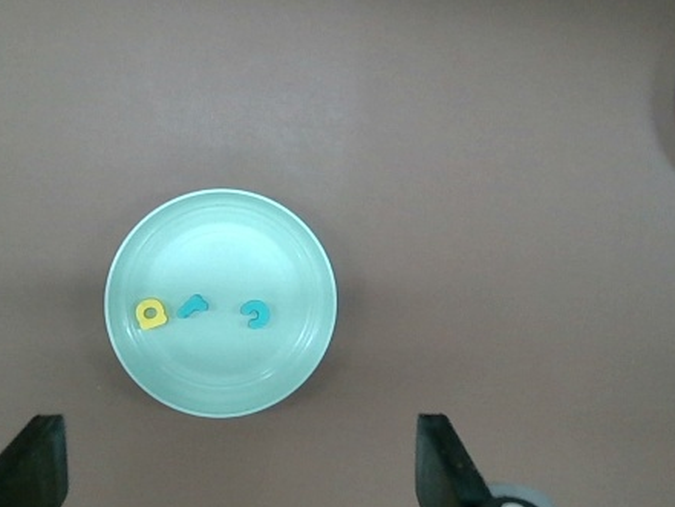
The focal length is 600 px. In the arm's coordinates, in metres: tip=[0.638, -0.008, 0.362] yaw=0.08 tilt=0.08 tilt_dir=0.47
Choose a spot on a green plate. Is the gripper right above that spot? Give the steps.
Green plate: at (233, 248)
Spot straight below the gripper: (238, 250)
Error right in the picture ~ -0.005 m
Error up in the picture ~ 0.001 m
Picture right, in the arm's axes = (cos(yaw), sin(yaw)) = (cos(0.08), sin(0.08)) = (0.997, 0.080)
Picture up, in the arm's axes = (-sin(yaw), cos(yaw)) = (-0.080, 0.997)
Move = error right * picture right + error up * picture up = -0.005 * (0.997, 0.080) + 0.001 * (-0.080, 0.997) = (-0.005, 0.001) m
New position = tip + move = (0.638, -0.008) + (-0.005, 0.001) = (0.633, -0.007) m
Distance to move = sqrt((-0.005)**2 + 0.001**2) = 0.005 m
Lined up (within 0.02 m)? 0.005 < 0.02, so yes
